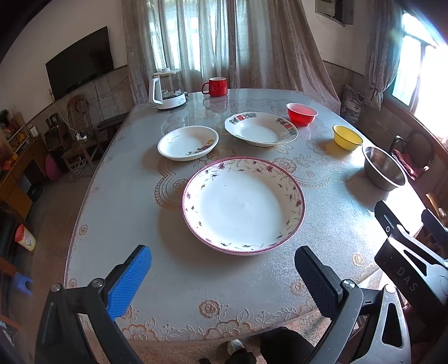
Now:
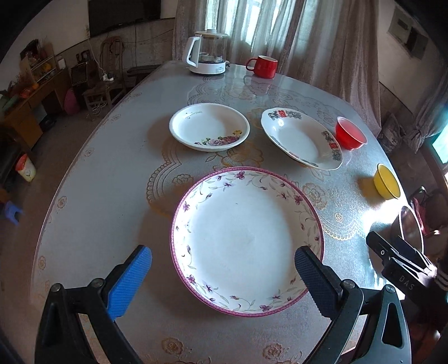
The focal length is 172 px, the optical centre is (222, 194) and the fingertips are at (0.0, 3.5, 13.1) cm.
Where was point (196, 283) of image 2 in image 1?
[213, 243]
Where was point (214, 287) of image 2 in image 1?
[228, 243]
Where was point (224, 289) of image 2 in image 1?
[236, 242]
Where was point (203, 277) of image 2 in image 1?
[217, 238]
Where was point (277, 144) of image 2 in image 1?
[242, 139]
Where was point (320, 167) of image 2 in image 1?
[279, 142]
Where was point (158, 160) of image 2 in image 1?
[157, 176]
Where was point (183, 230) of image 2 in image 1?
[191, 211]
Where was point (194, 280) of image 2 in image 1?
[210, 241]
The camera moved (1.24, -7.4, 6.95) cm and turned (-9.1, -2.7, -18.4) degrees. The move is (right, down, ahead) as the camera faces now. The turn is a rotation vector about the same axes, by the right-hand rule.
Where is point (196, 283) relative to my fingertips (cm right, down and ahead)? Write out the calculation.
Same point in image 1: (213, 243)
Lens distortion: too large to triangulate
Estimated depth ≈ 16.9 cm
Right of the camera ≈ -2.9 cm
Down from the camera ≈ 9.7 cm
Offset = (right, down, depth) − fingertips = (-2.9, 9.7, 16.9) − (0.0, 3.5, 13.1) = (-2.9, 6.2, 3.8) cm
If I closed now, would that point be between the fingertips? no
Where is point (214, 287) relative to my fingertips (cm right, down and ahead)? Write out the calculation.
Same point in image 1: (228, 243)
Lens distortion: too large to triangulate
Estimated depth ≈ 17.7 cm
Right of the camera ≈ -0.9 cm
Down from the camera ≈ 10.7 cm
Offset = (right, down, depth) − fingertips = (-0.9, 10.7, 17.7) − (0.0, 3.5, 13.1) = (-0.9, 7.2, 4.6) cm
If I closed now, would that point be between the fingertips? no
